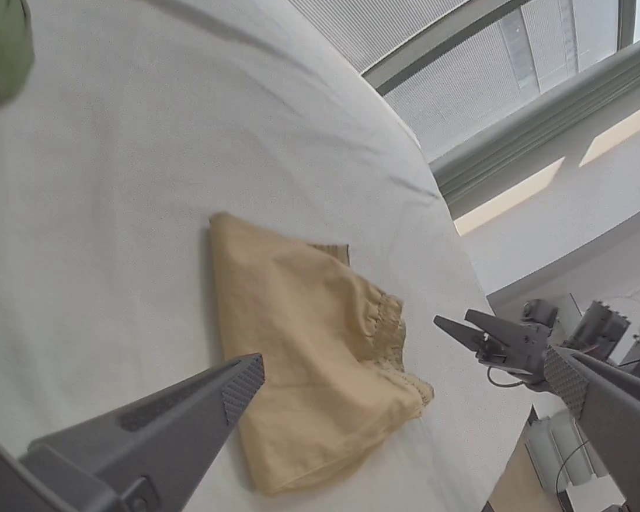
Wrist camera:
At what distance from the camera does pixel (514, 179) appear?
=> 1.80 m
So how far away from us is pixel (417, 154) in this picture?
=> 1.31 m
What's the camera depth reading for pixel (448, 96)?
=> 1.37 m
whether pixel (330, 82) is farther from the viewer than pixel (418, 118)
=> nope
